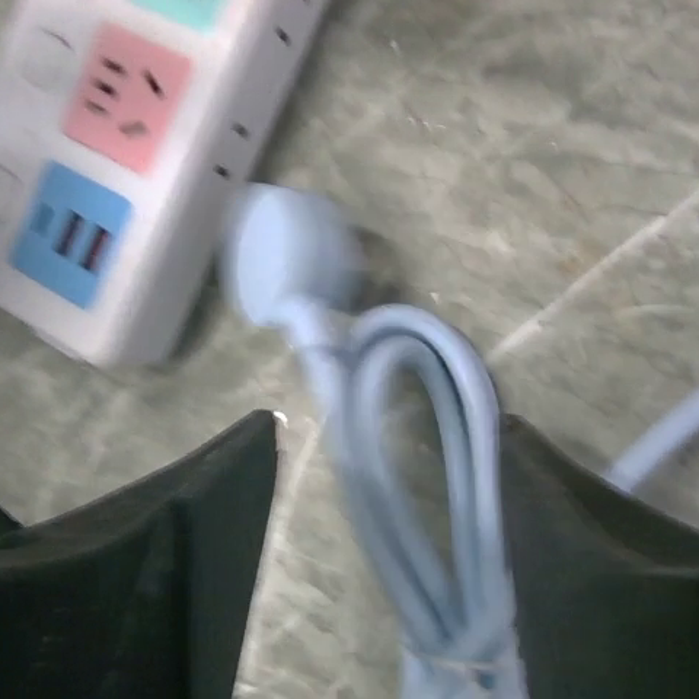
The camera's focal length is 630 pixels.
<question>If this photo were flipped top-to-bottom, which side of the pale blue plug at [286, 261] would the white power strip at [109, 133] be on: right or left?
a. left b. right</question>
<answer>a.</answer>
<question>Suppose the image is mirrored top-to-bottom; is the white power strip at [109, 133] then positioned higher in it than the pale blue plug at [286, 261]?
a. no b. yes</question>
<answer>a.</answer>
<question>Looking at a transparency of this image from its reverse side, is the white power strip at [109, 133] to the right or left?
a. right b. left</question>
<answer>a.</answer>
